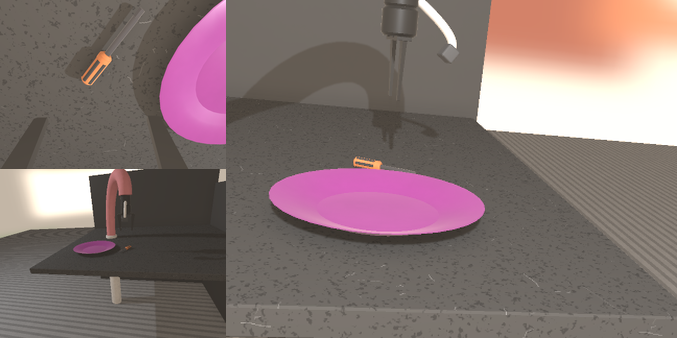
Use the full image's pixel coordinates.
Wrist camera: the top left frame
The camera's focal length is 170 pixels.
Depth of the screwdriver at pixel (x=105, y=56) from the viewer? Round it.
0.19 m

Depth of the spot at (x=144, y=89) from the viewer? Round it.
0.24 m

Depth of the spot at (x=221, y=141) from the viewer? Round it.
0.29 m

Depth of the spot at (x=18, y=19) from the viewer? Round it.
0.18 m

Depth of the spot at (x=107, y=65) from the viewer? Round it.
0.20 m

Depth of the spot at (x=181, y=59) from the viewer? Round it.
0.19 m

